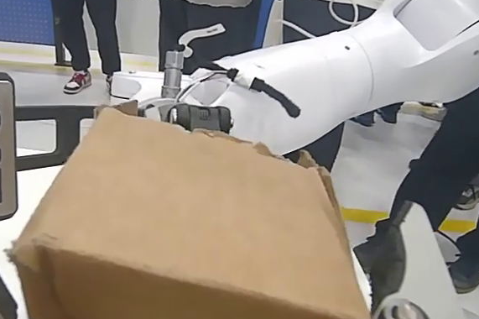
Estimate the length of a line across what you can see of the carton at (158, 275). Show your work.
True size ≈ 7.7 cm
Endpoints: (26, 310), (344, 227)
Size in pixels = √((344 - 26)² + (310 - 227)²) = 329 px
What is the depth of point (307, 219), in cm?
10.1
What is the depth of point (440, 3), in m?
0.368
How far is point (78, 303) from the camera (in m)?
0.085
